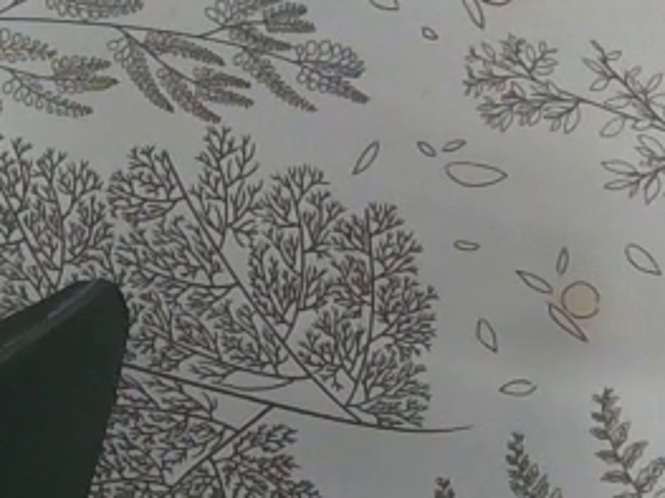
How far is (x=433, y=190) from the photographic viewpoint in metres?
0.19

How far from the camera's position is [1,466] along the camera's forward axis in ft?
0.38

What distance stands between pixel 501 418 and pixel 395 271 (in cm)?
3.6

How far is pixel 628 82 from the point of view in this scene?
180 mm

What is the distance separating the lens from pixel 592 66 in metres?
0.18

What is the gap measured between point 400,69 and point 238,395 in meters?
0.07

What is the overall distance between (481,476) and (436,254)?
4.6cm

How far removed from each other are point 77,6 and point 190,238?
5.0 centimetres

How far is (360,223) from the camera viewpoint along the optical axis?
19.3cm

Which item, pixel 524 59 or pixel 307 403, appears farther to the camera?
pixel 307 403

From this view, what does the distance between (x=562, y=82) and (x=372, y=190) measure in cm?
4.1

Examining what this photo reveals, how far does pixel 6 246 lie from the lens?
0.20 m

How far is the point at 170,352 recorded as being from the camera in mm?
204

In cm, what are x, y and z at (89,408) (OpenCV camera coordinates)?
(-3.4, 2.2, 14.3)

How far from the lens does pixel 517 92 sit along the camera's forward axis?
18.3 cm

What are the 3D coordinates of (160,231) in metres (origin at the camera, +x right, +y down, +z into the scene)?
(-0.033, -0.004, 0.199)

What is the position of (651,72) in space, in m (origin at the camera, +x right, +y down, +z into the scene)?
(0.059, -0.033, 0.179)

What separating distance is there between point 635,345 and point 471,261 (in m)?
0.04

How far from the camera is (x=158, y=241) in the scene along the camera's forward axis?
19.9 centimetres
